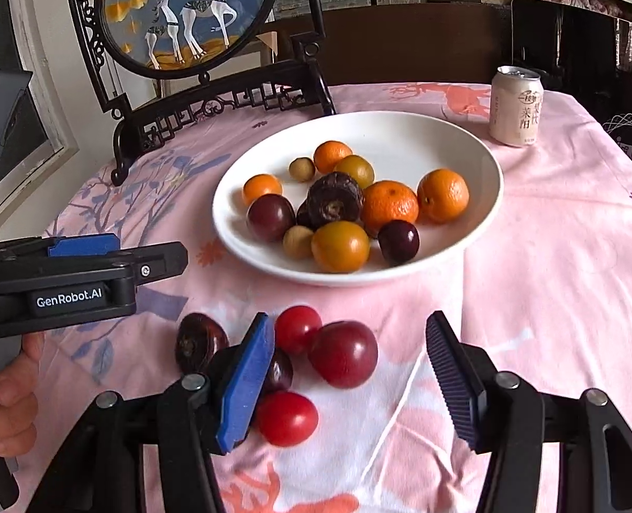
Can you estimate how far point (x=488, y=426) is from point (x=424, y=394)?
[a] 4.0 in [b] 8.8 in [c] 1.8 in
a
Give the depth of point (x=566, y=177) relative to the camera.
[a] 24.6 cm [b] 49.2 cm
a
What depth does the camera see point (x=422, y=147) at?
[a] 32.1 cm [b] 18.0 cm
a
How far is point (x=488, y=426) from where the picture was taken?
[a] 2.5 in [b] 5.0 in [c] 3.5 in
a
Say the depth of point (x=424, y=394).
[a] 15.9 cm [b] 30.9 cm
a
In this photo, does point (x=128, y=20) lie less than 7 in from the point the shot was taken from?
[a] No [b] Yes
a
